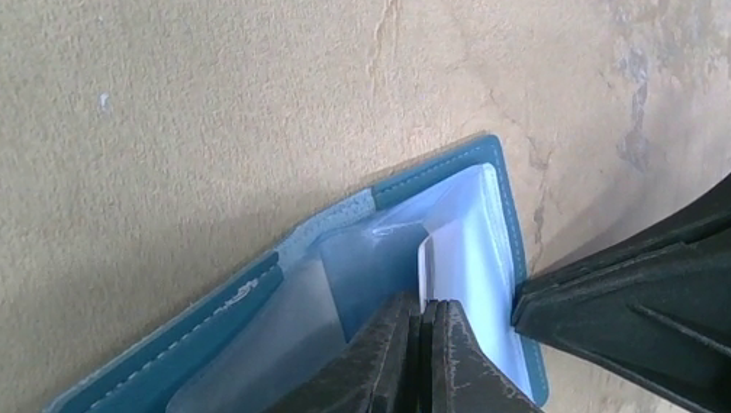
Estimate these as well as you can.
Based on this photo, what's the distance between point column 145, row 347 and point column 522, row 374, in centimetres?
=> It's about 13.2 centimetres.
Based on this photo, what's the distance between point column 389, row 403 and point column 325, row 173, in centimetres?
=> It's about 8.8 centimetres.
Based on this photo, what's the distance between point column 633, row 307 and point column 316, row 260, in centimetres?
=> It's about 10.4 centimetres.
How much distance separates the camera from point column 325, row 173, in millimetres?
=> It's 166 millimetres away.
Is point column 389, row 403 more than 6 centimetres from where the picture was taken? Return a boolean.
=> true
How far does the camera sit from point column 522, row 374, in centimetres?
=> 21.6 centimetres from the camera.
